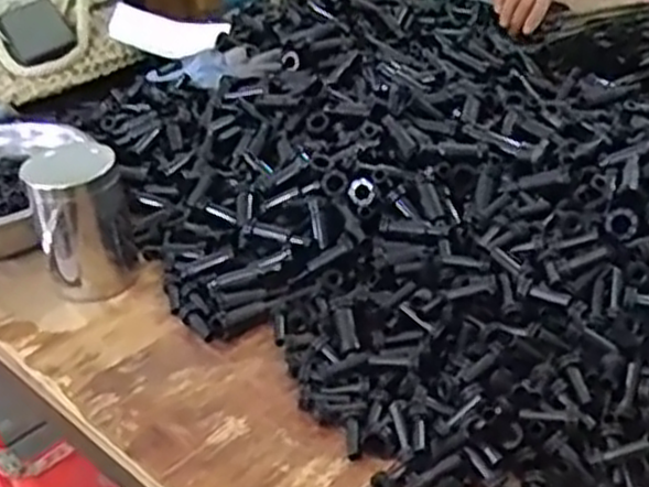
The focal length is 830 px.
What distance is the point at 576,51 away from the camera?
3.326ft

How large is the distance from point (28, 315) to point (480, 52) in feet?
2.029

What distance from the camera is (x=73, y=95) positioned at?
3.366ft

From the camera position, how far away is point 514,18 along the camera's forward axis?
113.4 cm

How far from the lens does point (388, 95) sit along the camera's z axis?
0.860 metres

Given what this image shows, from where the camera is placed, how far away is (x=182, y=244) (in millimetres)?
775

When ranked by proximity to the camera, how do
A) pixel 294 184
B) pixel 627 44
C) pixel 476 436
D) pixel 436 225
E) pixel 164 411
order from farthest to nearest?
pixel 627 44
pixel 294 184
pixel 436 225
pixel 164 411
pixel 476 436

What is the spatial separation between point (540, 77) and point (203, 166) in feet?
1.419

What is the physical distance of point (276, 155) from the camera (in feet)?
2.835

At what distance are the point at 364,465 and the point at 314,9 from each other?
669 millimetres

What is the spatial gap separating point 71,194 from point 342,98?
1.066 ft

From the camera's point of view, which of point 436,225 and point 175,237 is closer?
point 436,225

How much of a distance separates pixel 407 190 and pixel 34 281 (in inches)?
13.63

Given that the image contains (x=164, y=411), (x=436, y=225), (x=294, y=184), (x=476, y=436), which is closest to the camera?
(x=476, y=436)

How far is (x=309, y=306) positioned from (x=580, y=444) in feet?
0.824

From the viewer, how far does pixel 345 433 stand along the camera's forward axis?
1.913 feet

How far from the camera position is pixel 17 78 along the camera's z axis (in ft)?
3.370

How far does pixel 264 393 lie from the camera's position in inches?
24.78

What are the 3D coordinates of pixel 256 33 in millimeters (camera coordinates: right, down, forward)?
(-88, -271, 1080)

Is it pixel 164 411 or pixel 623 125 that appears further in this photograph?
pixel 623 125

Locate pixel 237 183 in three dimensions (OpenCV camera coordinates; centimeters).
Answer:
(-8.6, -5.9, 82.7)

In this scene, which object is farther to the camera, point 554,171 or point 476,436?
point 554,171

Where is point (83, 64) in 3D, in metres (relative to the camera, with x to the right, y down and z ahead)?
(-0.300, -0.223, 1.046)
